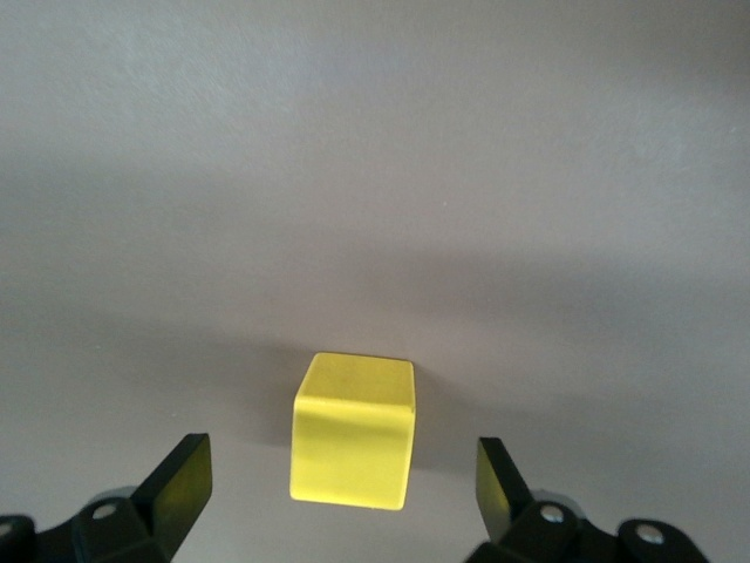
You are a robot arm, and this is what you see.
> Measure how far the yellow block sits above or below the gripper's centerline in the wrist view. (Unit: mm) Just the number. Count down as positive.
-8
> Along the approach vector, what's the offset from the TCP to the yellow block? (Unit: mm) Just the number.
22
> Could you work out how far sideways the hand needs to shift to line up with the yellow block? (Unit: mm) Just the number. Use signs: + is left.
-2
